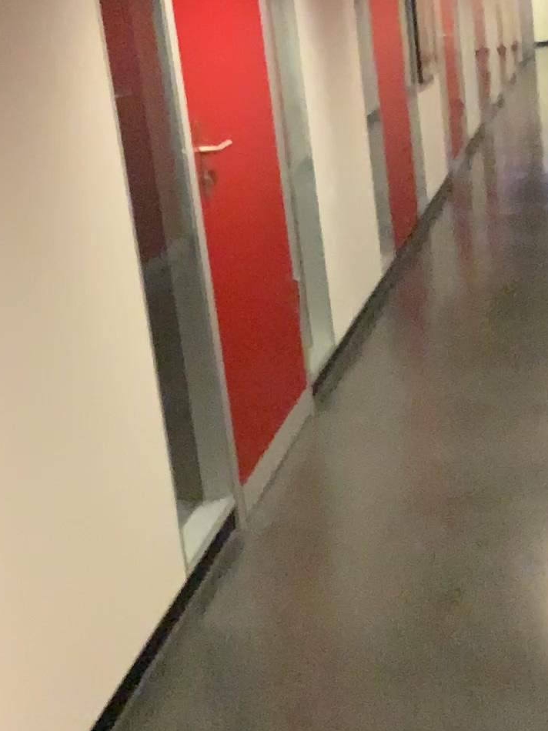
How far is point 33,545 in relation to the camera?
88.4 inches

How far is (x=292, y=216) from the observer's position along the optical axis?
14.3 feet

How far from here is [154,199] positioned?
3.13m

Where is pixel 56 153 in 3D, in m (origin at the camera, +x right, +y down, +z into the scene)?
(-0.43, -0.42, 2.43)

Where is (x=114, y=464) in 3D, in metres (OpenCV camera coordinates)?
(-0.34, 0.21, 2.62)

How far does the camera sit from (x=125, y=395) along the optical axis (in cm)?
270

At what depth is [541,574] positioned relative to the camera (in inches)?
118

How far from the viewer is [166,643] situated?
2.89m

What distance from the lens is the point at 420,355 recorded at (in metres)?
4.81

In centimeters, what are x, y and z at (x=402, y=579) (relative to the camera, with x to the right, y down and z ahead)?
(32, 53, 306)

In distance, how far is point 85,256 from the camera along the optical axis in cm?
252

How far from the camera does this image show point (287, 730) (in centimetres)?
250
